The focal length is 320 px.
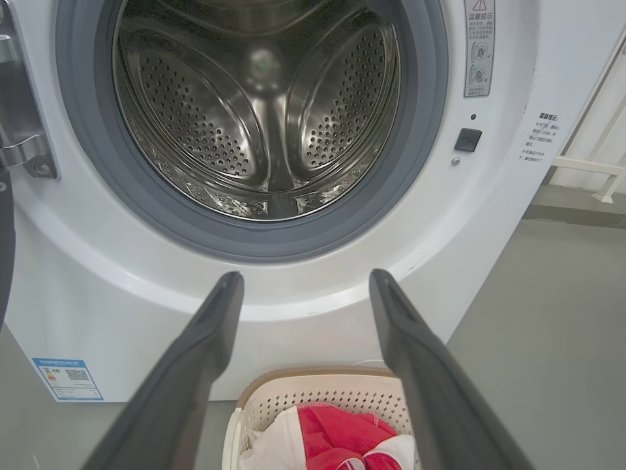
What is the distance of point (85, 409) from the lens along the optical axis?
1.665 ft

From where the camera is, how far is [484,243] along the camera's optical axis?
386 millimetres

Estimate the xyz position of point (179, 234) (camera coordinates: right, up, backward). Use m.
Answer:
(-0.159, 0.000, -0.376)

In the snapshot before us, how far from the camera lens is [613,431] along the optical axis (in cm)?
66.9

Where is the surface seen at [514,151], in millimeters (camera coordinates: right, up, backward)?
(210, 87, -337)

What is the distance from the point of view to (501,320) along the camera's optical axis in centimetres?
91.9

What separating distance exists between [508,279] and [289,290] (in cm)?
99.4

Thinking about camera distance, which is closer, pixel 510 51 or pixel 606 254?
pixel 510 51

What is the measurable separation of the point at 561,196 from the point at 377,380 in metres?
1.468

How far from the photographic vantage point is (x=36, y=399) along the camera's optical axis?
502 millimetres

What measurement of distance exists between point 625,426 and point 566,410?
0.471 feet

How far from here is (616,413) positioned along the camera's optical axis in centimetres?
71.1

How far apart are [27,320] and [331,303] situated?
0.402 metres

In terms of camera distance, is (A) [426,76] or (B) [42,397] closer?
(A) [426,76]

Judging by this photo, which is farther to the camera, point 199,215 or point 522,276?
point 522,276

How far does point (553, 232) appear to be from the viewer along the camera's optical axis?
1423 mm

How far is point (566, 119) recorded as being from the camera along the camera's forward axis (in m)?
0.308
